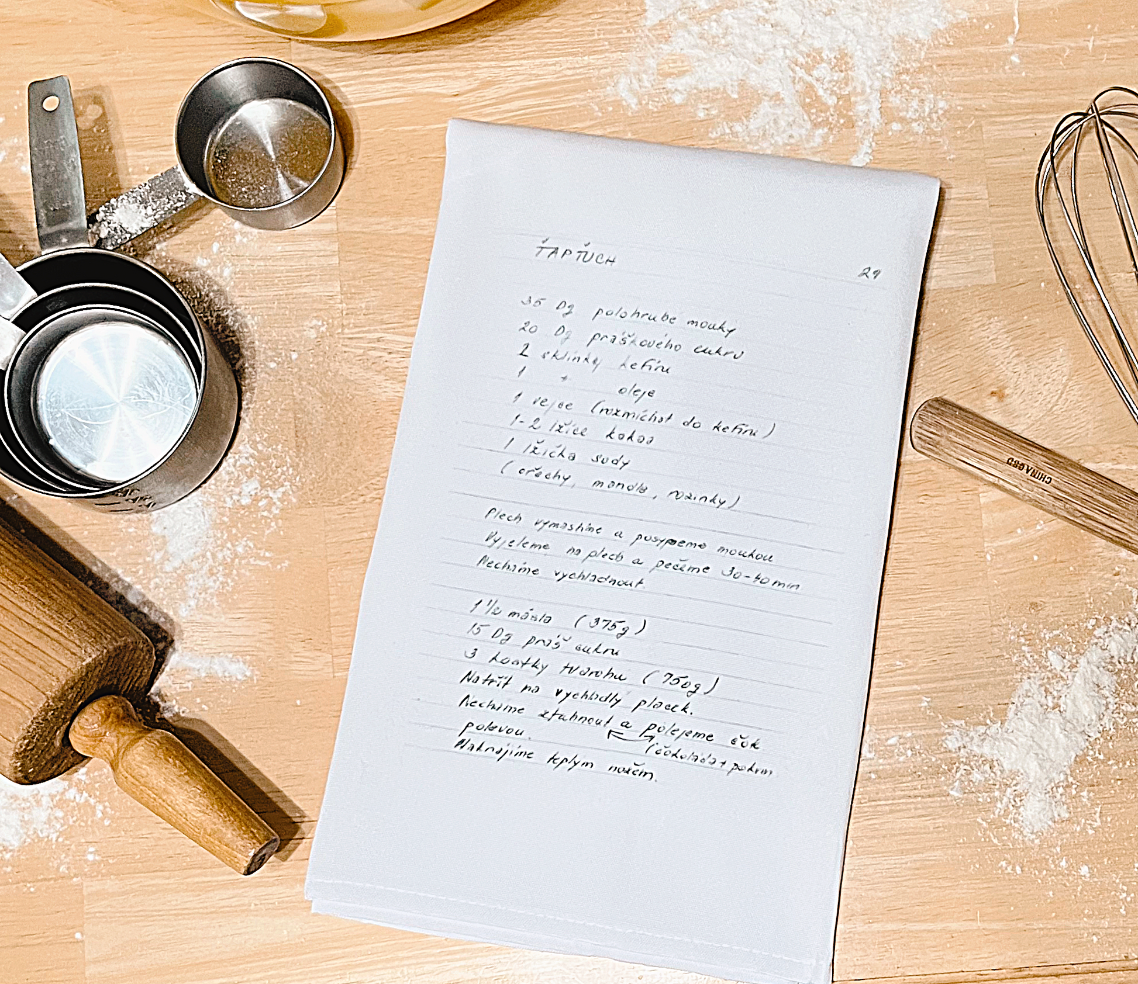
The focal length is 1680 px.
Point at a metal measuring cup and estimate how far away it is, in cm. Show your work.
Pixel: (240, 153)
Edges: (92, 229), (331, 108)
Span in pixels = √((331 − 92)² + (229 − 108)²) = 268 px
Real span ≈ 10.0 cm
Depth = focal length × real span / span in pixels = 1680 × 10.0 / 268 = 62.7 cm
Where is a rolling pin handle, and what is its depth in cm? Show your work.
Pixel: (172, 783)
Edges: (81, 710), (268, 858)
Span in pixels = √((268 − 81)² + (858 − 710)²) = 238 px
Real span ≈ 8.1 cm
Depth = focal length × real span / span in pixels = 1680 × 8.1 / 238 = 57.2 cm
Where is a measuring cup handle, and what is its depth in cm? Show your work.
Pixel: (55, 164)
Edges: (48, 80), (64, 248)
Span in pixels = √((64 − 48)² + (248 − 80)²) = 169 px
Real span ≈ 6.2 cm
Depth = focal length × real span / span in pixels = 1680 × 6.2 / 169 = 61.6 cm
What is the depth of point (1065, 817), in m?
0.60
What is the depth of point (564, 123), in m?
0.64
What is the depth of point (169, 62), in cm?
64.0
